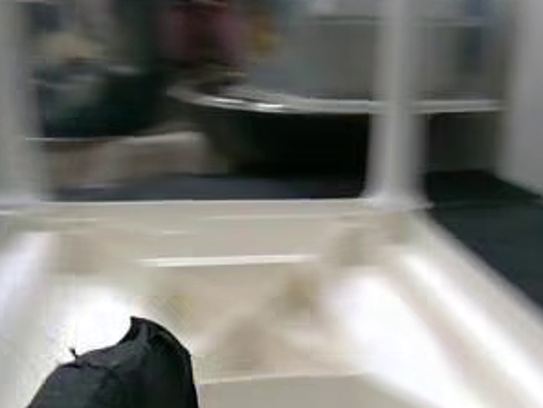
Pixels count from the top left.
farther of pixel (479, 298) and pixel (228, 131)	Pixel (228, 131).
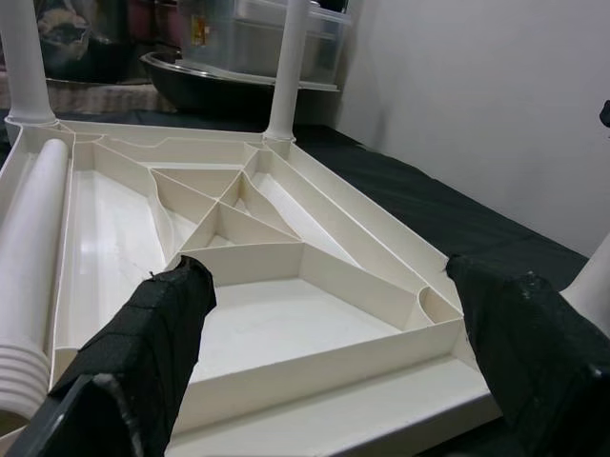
farther of pixel (141, 298) and the ribbed underside at (287, 285)	The ribbed underside at (287, 285).
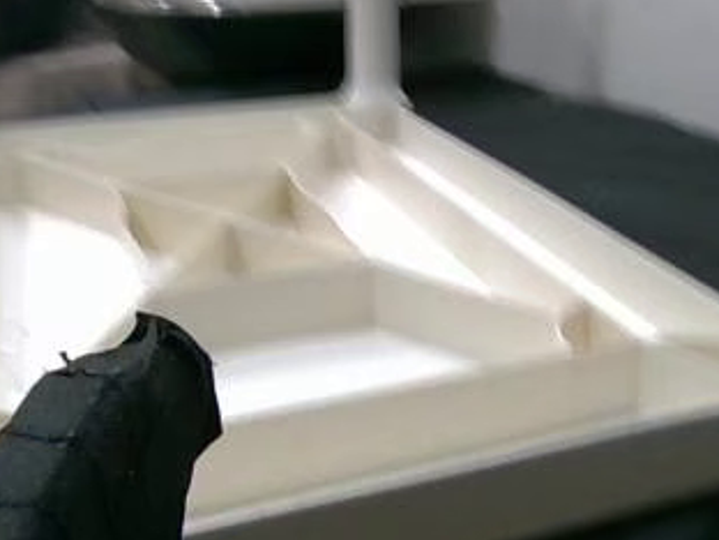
farther of pixel (535, 40) and pixel (671, 414)	Pixel (535, 40).
